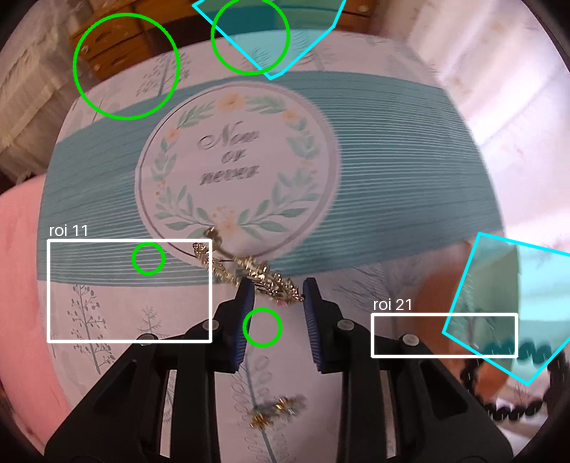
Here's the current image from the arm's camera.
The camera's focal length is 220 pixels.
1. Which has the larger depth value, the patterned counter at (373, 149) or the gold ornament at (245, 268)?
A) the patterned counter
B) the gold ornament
A) the patterned counter
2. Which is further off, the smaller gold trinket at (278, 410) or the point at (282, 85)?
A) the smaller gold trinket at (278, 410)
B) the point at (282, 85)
B) the point at (282, 85)
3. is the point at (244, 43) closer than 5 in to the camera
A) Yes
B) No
B) No
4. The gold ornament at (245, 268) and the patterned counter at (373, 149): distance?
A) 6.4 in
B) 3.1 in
A) 6.4 in
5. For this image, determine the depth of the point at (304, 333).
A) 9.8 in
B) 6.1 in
B) 6.1 in
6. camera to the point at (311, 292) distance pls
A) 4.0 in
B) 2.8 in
A) 4.0 in
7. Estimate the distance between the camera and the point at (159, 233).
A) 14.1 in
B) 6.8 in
B) 6.8 in
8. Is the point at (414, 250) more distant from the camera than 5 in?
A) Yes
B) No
A) Yes
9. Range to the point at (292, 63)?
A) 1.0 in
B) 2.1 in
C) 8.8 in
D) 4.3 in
C) 8.8 in
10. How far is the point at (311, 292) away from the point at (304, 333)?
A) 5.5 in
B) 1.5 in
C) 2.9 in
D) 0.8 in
C) 2.9 in
